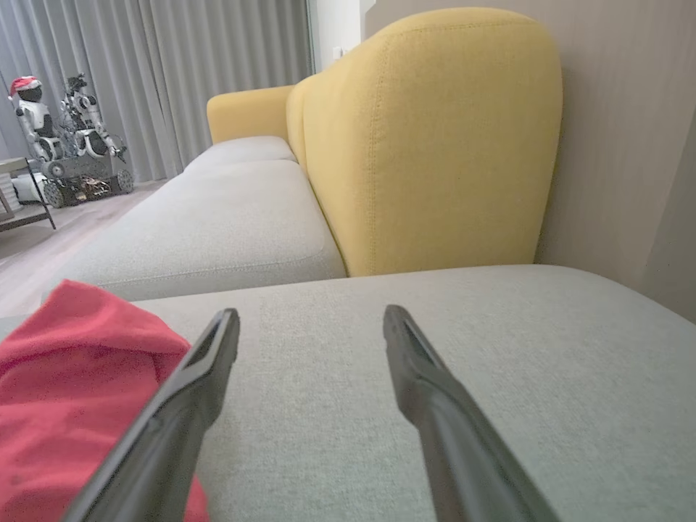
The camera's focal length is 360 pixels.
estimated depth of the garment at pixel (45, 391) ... 16.0 cm
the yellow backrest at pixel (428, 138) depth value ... 52.1 cm
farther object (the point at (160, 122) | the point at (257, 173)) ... the point at (160, 122)
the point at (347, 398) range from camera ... 25.4 cm
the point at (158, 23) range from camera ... 303.3 cm
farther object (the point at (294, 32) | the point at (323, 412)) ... the point at (294, 32)
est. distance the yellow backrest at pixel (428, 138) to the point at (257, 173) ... 80.3 cm
